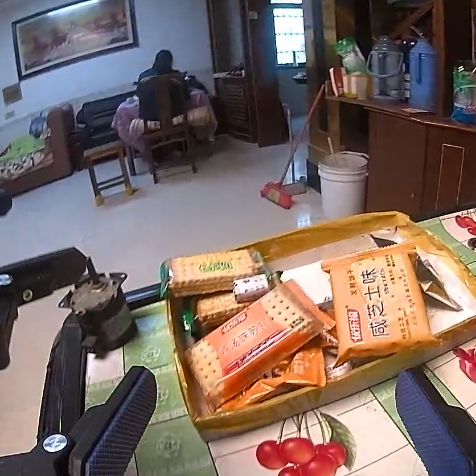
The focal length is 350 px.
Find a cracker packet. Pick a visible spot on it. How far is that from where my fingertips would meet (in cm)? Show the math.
Where the fingertips would meet: at (276, 372), depth ≈ 12.9 cm
Cracker packet: at (380, 308), depth ≈ 25.2 cm
Ahead = object depth - fingertip depth = 25.2 - 12.9 = 12.3 cm
Right of the fingertips ≈ 7.8 cm
Down from the fingertips ≈ -1.2 cm
Distance = √(ahead² + right² + down²) = √(12.3² + 7.8² + (-1.2)²) = 14.6 cm
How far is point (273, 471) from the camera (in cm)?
21.8
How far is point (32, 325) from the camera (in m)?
1.536
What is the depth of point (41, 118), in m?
3.596
